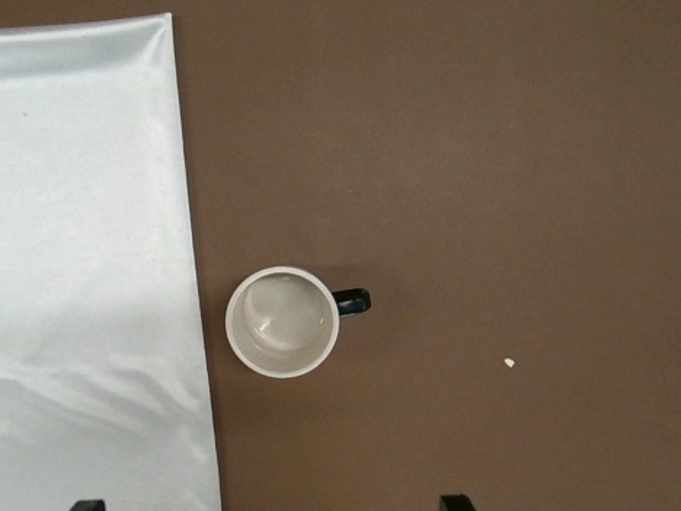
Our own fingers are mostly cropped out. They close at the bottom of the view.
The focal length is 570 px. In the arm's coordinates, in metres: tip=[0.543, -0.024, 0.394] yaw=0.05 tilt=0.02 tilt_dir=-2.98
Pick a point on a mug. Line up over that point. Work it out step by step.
Mug: at (284, 313)
Where the gripper would land: (306, 313)
Error right in the picture ≈ -0.021 m
Error up in the picture ≈ 0.001 m
Picture right, in the arm's axes = (cos(yaw), sin(yaw)) = (cos(0.05), sin(0.05)) = (0.999, 0.050)
Picture up, in the arm's axes = (-sin(yaw), cos(yaw)) = (-0.050, 0.999)
Move = error right × picture right + error up × picture up = -0.021 × (0.999, 0.050) + 0.001 × (-0.050, 0.999) = (-0.021, 0.000) m
Goal = tip + move = (0.543, -0.024) + (-0.021, 0.000) = (0.522, -0.024) m
Length of the move = √((-0.021)² + 0.000²) = 0.021 m
Lined up before moving (within 0.02 m)? 0.021 ≥ 0.02, so no
